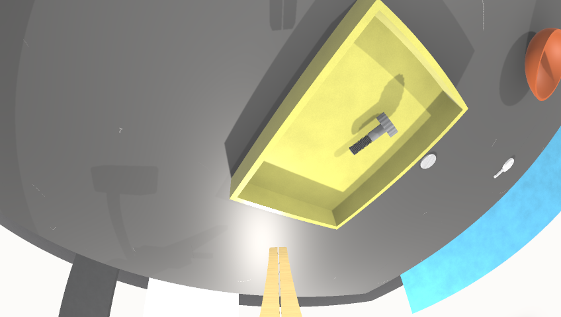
camera depth of the key at (505, 166) (cm): 24.0
the bolt at (375, 133) z distance from camera (cm): 16.4
range to point (155, 286) (cm): 160.0
far object the tray at (344, 115) vs the coin at (428, 161): coin
